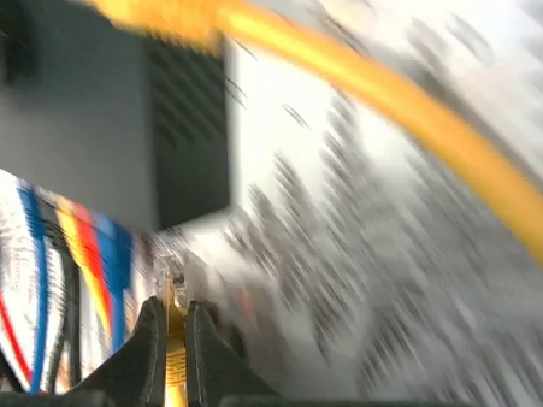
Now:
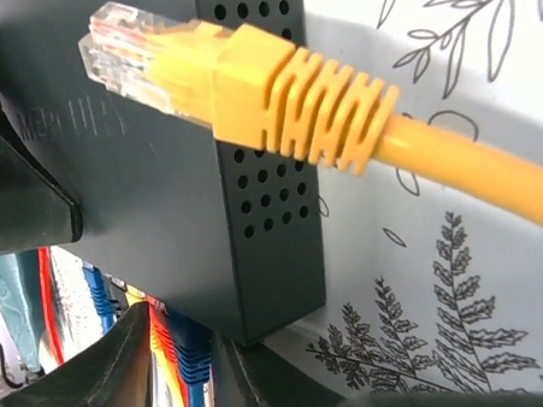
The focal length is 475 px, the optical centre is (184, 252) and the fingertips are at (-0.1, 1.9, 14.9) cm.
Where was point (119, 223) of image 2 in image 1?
[47, 108]
